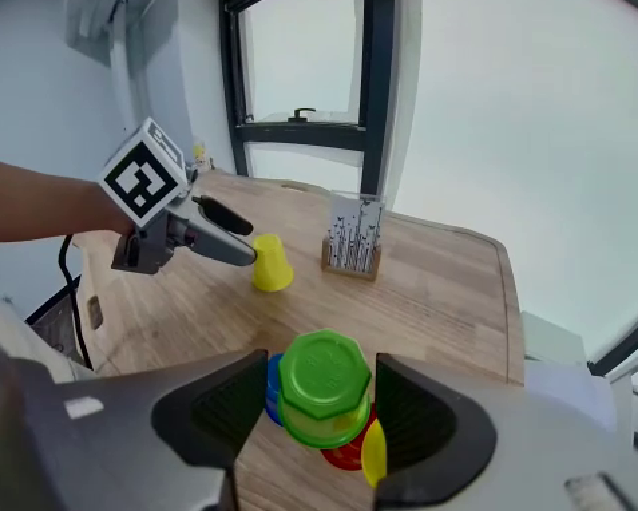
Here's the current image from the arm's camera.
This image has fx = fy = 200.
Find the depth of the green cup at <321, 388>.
approximately 87 millimetres

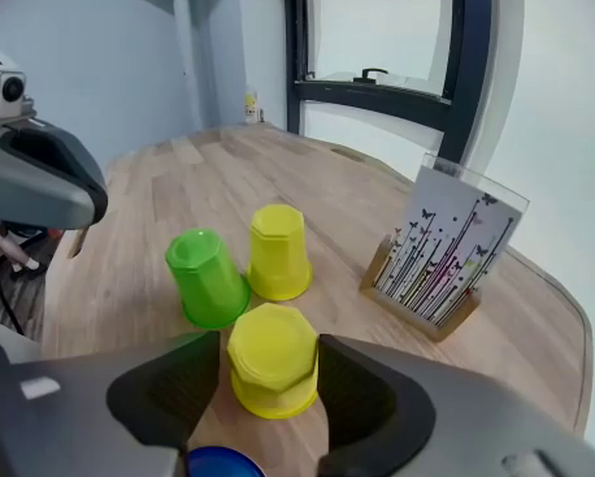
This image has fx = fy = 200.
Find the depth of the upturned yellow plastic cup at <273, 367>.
approximately 85 millimetres

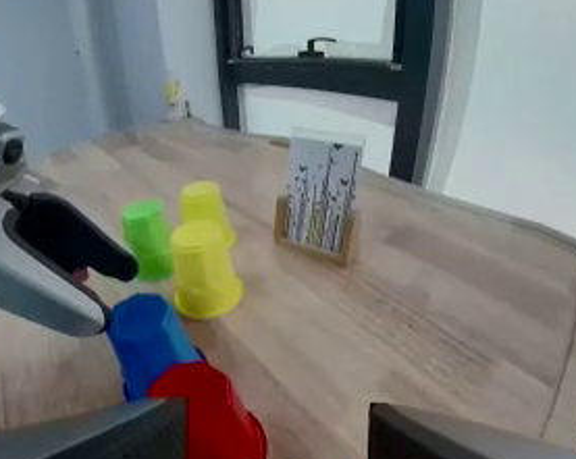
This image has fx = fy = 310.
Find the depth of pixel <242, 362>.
approximately 253 millimetres

